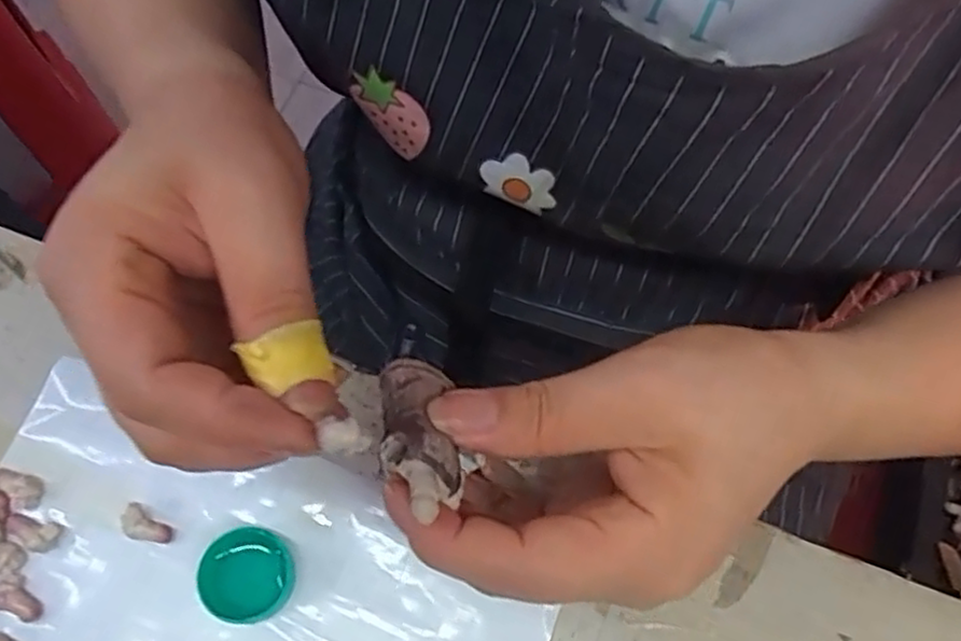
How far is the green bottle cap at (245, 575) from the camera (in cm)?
26.5
